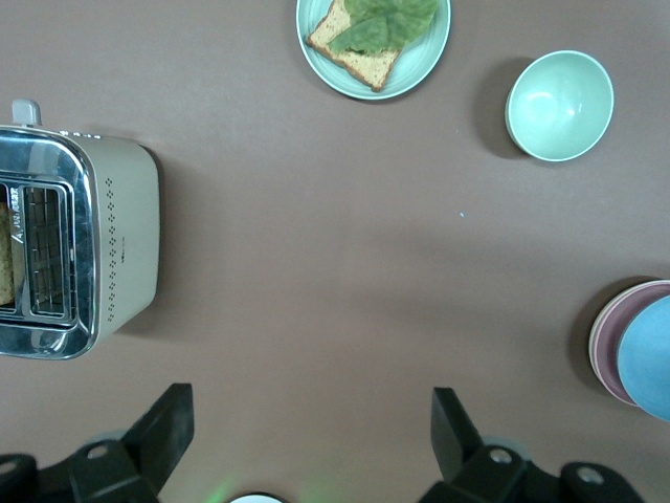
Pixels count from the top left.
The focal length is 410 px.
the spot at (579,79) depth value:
53 cm
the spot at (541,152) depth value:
55 cm
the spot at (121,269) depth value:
49 cm
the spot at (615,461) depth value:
68 cm
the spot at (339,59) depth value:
53 cm
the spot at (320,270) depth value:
61 cm
